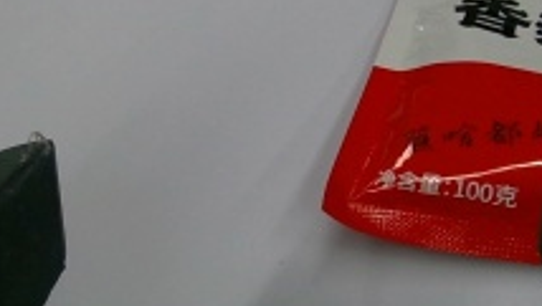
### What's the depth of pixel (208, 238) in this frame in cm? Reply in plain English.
Pixel (208, 238) sits about 17.3cm away.

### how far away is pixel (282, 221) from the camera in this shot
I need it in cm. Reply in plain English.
17.4cm.

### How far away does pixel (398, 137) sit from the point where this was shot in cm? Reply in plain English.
Looks like 16.6cm.

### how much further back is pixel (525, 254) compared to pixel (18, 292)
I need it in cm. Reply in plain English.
Estimated 7.4cm.

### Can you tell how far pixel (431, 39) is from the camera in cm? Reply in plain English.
I'd say 19.6cm.

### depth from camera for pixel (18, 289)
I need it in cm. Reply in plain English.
Close to 7.9cm.

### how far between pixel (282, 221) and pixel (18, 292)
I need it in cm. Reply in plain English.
Somewhere around 10.3cm.

